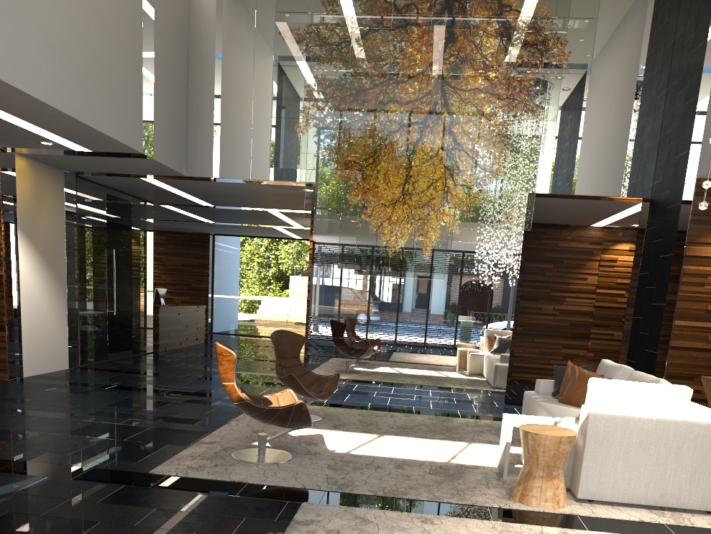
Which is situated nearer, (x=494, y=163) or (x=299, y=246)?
(x=494, y=163)

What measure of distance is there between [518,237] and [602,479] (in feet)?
15.7

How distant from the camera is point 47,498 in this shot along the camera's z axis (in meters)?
3.58

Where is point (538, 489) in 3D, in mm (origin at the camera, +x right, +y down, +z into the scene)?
(1252, 1482, 3999)

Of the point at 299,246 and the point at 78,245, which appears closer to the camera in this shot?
the point at 78,245

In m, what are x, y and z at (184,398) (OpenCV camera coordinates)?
(-2.06, 1.55, 7.31)

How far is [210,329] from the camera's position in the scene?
59.6 feet

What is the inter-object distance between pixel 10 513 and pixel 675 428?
13.9 feet

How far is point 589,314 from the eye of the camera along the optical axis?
1119 centimetres

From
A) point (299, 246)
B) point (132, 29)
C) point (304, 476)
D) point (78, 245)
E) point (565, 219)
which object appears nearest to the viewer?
point (304, 476)

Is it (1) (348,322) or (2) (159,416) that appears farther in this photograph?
(1) (348,322)

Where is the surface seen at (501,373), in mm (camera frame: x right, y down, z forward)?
(2008, 1432, 8444)

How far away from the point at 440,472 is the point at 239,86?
624 cm

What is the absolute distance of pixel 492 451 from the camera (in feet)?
18.1

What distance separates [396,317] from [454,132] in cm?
244

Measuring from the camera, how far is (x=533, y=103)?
768cm

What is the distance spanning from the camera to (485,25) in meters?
7.79

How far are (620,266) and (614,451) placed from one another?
7.70 m

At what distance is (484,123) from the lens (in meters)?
7.73

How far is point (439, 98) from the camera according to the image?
7807 millimetres

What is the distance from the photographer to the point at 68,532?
3.07 metres

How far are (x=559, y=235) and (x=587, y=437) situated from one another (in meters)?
7.63

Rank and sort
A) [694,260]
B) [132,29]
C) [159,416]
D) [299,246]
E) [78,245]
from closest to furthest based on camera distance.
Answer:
[159,416]
[694,260]
[132,29]
[78,245]
[299,246]
